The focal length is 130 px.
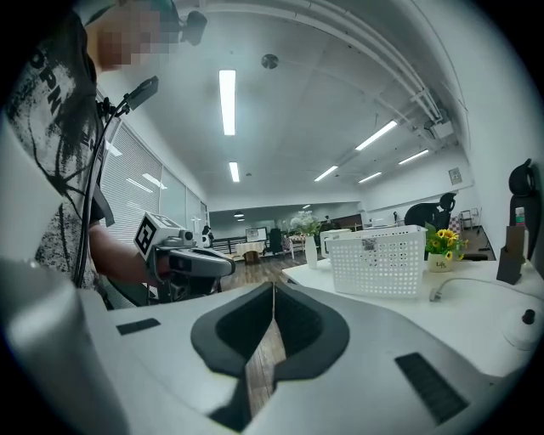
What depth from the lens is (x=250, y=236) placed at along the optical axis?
14.574 feet

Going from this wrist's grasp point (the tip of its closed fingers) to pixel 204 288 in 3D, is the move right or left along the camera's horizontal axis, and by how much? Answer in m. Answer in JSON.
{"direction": "left", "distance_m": 0.118}

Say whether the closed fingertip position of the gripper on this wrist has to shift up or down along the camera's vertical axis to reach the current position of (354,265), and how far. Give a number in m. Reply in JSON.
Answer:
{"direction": "down", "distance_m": 0.112}

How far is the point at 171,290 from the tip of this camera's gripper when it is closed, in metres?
0.191

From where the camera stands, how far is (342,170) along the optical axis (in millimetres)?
5448

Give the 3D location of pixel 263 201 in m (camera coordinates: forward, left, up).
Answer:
(5.408, 0.398, 0.696)

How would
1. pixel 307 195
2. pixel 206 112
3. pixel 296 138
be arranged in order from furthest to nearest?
1. pixel 307 195
2. pixel 296 138
3. pixel 206 112

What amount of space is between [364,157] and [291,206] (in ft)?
12.397

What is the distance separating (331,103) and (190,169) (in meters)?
4.213

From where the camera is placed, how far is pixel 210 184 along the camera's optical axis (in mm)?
4934

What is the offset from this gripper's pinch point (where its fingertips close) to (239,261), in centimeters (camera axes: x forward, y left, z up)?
(469.6, 132.3, -163.4)

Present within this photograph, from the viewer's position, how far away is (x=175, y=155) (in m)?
2.380

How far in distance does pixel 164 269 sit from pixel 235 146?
415.4cm

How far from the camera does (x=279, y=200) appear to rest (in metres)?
5.537

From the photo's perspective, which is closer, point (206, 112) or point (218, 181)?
point (206, 112)

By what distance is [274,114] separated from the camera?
2.551 metres

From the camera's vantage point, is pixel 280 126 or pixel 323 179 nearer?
pixel 280 126

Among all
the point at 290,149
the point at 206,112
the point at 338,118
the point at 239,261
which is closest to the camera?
the point at 206,112

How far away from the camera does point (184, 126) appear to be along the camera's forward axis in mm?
2283

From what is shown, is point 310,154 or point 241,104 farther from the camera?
point 310,154

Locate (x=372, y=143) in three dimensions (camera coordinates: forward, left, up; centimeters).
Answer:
(343.1, -344.7, 260.8)

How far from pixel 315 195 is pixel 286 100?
4299mm

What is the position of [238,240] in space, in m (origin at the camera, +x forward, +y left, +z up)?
(5.635, 1.570, -1.024)

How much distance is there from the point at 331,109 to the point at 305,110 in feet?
2.166

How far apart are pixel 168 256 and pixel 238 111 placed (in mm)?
3309

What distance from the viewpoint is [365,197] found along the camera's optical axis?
225.66 inches

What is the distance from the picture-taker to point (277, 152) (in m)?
4.100
